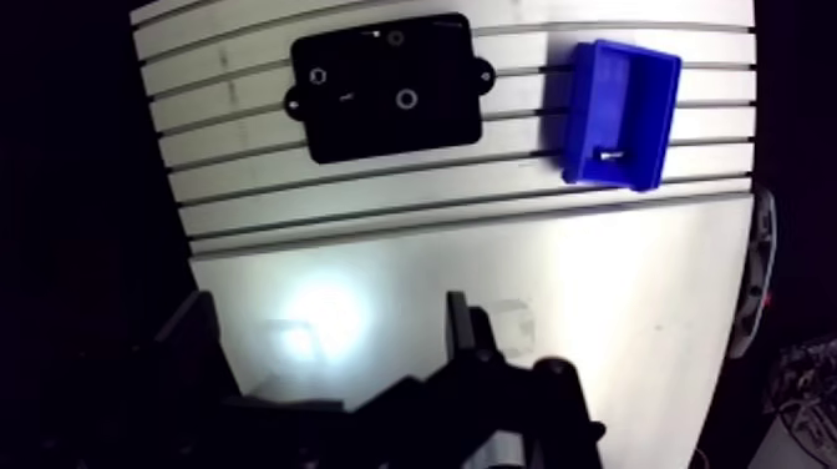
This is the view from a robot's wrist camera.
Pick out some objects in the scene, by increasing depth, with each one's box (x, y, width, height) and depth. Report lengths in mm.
- blue plastic bin: [560, 40, 121, 151], 511 mm
- metal ring: [395, 89, 23, 22], 522 mm

